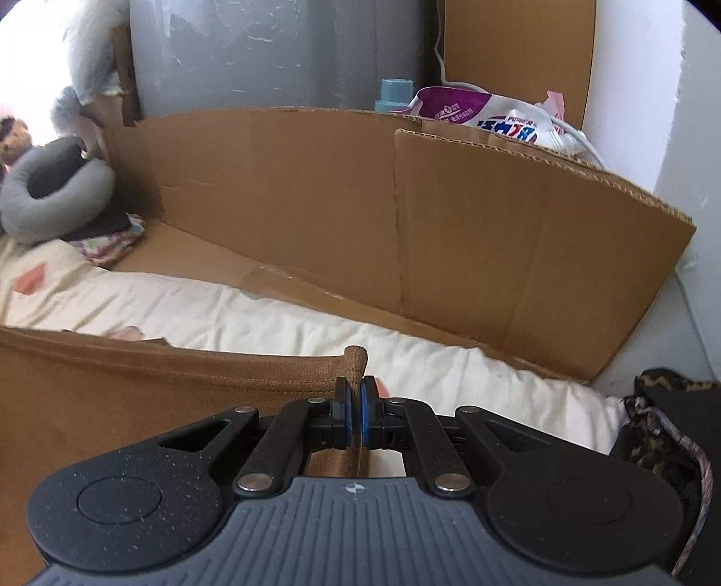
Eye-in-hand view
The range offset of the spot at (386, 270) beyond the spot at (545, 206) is 15 cm.
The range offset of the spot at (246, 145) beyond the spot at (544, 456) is 29 cm.
